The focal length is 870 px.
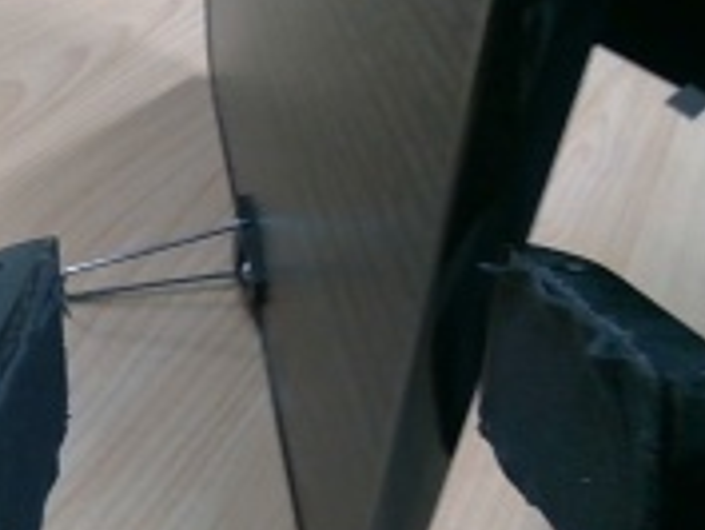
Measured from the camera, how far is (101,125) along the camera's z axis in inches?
14.32

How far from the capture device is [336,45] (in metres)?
0.164

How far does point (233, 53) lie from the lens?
328mm

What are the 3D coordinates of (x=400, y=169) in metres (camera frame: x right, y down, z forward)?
(0.005, -0.012, 0.112)

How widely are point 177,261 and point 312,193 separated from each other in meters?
0.137

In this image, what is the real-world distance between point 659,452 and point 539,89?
0.107ft

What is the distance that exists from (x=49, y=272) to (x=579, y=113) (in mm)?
496

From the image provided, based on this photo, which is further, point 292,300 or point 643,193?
point 643,193

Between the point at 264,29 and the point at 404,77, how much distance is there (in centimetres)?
15.2

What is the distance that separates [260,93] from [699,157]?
38.0cm

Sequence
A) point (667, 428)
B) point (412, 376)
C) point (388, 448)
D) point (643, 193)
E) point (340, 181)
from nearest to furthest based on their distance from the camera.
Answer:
point (667, 428)
point (412, 376)
point (388, 448)
point (340, 181)
point (643, 193)

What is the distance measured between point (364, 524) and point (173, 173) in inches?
8.85

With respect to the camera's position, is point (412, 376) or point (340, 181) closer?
point (412, 376)

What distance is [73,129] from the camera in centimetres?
35.4

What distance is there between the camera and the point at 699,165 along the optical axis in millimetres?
562

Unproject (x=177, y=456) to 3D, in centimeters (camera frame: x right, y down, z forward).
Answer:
(-5.5, 5.9, 26.2)

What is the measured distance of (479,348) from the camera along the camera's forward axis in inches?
4.23

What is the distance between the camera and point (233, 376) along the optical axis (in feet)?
0.966

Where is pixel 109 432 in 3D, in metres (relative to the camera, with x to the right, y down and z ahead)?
(-0.075, 0.052, 0.257)

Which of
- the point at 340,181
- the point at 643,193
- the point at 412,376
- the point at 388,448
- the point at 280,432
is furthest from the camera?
the point at 643,193

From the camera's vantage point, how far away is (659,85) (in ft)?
2.074

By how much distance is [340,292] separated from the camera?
17.4 centimetres
